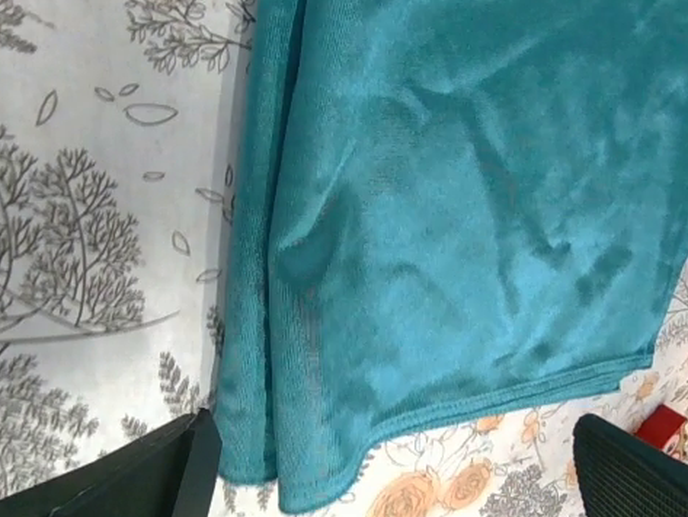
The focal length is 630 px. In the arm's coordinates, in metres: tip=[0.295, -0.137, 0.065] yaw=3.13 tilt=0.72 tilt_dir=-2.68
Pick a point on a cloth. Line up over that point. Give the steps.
Cloth: at (493, 131)
Spot straight below the gripper: (300, 343)
Error right in the image ≈ 0.080 m
Error up in the image ≈ 0.044 m
Image right, in the arm's axes = (cos(yaw), sin(yaw)) = (cos(3.13), sin(3.13)) = (-1.000, 0.012)
Image up, in the arm's axes = (-sin(yaw), cos(yaw)) = (-0.012, -1.000)
Move = error right × image right + error up × image up = 0.080 × (-1.000, 0.012) + 0.044 × (-0.012, -1.000) = (-0.081, -0.043) m
Goal = tip + move = (0.295, -0.137) + (-0.081, -0.043) = (0.214, -0.180) m
Distance to move = √((-0.081)² + (-0.043)²) = 0.092 m
Lined up before moving (within 0.02 m)? 0.092 ≥ 0.02, so no
